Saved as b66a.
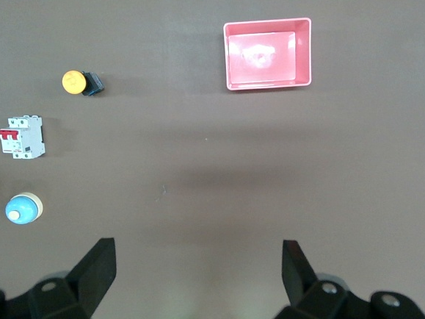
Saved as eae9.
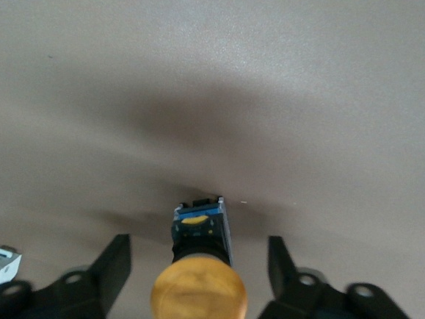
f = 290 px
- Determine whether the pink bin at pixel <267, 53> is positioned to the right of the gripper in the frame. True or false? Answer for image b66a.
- True.
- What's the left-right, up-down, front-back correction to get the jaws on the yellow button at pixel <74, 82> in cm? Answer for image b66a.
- Roughly 23 cm to the left, 13 cm up and 33 cm forward.
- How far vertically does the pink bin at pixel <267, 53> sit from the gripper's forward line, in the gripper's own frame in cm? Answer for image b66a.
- Looks like 19 cm up.
